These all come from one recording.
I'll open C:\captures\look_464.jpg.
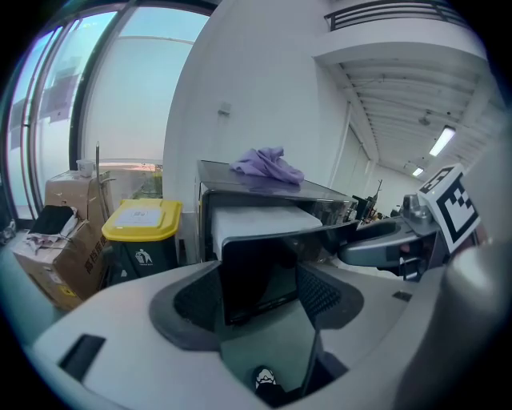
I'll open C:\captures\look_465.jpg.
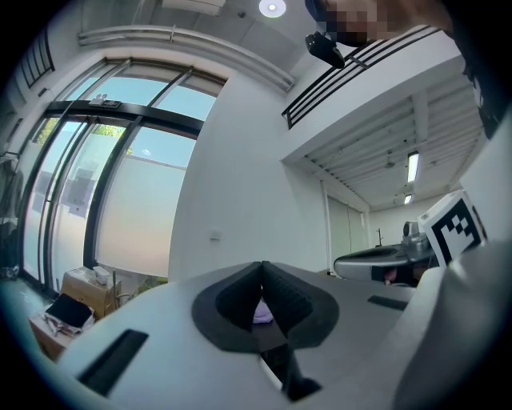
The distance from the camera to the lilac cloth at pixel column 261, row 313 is 0.415 m.
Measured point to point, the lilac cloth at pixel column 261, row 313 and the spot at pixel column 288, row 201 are 1.392 m apart.
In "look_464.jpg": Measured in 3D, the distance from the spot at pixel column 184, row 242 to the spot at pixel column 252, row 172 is 0.808 m.
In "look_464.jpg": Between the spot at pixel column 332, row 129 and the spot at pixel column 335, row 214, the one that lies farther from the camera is the spot at pixel column 332, row 129.
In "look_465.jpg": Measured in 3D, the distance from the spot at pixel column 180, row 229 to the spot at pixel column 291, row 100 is 3.202 m.
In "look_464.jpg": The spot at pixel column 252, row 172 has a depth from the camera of 0.341 m.
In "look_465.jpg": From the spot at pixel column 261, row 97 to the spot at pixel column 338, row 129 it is 1.815 m.
